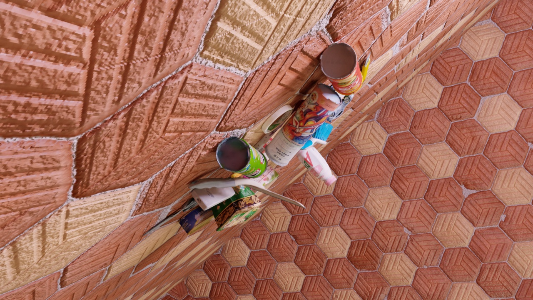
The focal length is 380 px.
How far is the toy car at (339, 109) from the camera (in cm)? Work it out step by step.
Opposite edges: (352, 94), (329, 122)
Real size across the view ≈ 12.0 cm
Size in the image = √((352 - 329)² + (122 - 94)²) = 36 px
Distance from the camera = focal length · real size / size in the image = 380 · 12.0 / 36 = 126.7 cm
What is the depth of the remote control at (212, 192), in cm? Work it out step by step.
Opposite edges: (191, 192), (234, 192)
Real size across the view ≈ 10.9 cm
Size in the image = 234 - 191 = 43 px
Distance from the camera = focal length · real size / size in the image = 380 · 10.9 / 43 = 96.3 cm
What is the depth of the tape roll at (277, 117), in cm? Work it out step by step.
Opposite edges: (263, 132), (291, 106)
Real size across the view ≈ 8.7 cm
Size in the image = √((291 - 263)² + (132 - 106)²) = 38 px
Distance from the camera = focal length · real size / size in the image = 380 · 8.7 / 38 = 87.0 cm
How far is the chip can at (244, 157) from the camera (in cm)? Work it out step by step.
Opposite edges: (216, 149), (267, 165)
Real size across the view ≈ 11.8 cm
Size in the image = √((267 - 216)² + (165 - 149)²) = 53 px
Distance from the camera = focal length · real size / size in the image = 380 · 11.8 / 53 = 84.6 cm
